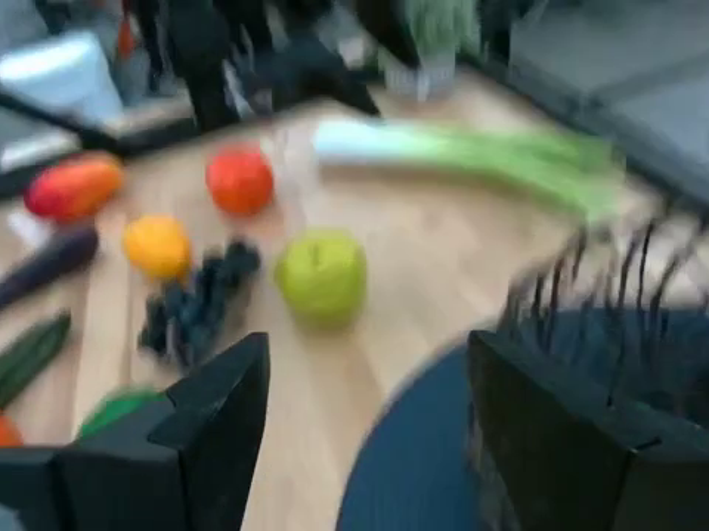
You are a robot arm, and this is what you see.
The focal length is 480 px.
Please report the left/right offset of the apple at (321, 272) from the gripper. Left: 1.1 cm.
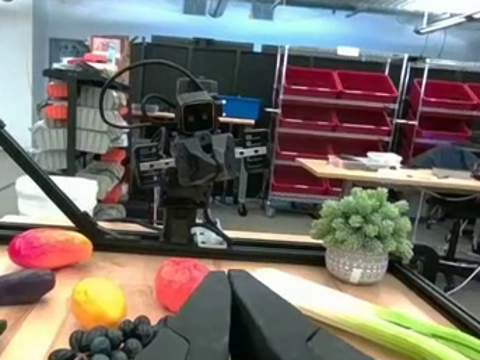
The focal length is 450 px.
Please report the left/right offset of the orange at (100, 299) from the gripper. Left: 9.8 cm.
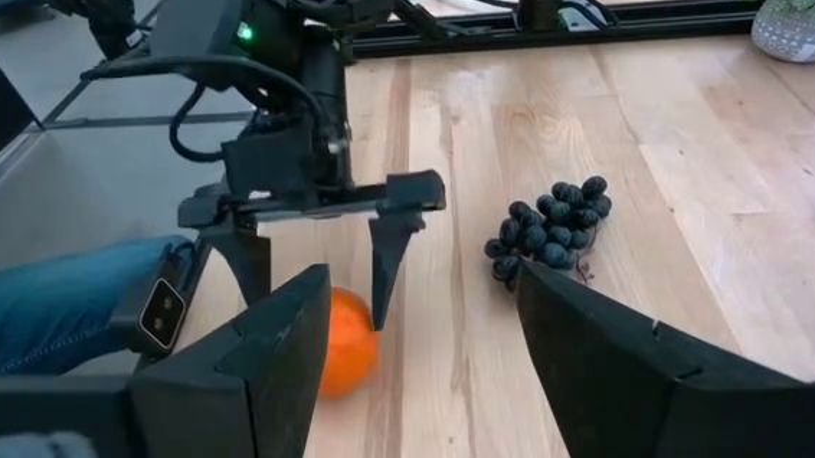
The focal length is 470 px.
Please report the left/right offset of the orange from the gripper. Left: 2.7 cm.
